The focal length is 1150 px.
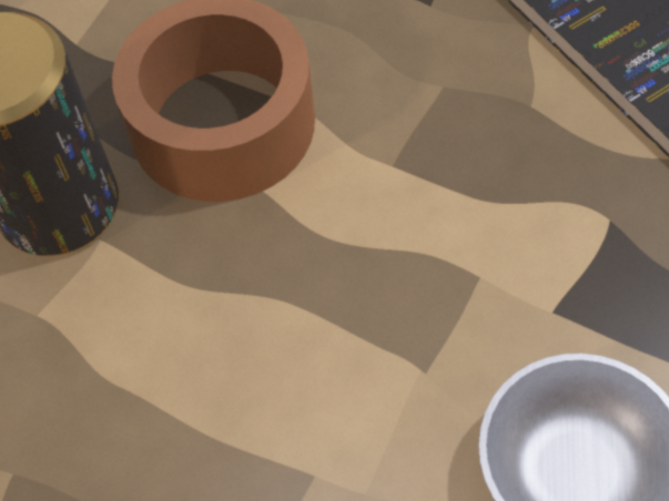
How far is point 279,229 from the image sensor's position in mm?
609

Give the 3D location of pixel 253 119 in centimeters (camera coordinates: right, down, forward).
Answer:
(-4.1, -6.7, 58.6)

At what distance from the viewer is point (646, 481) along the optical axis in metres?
0.523

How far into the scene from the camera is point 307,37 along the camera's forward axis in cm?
67.4

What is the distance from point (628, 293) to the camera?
579mm

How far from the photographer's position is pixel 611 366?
530 millimetres

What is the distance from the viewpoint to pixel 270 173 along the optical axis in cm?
61.2

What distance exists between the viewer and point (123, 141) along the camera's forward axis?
64.3 cm

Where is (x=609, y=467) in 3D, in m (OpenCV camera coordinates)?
(0.127, 0.100, 0.531)

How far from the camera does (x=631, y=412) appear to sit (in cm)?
53.5

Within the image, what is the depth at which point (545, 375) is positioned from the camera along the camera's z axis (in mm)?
536
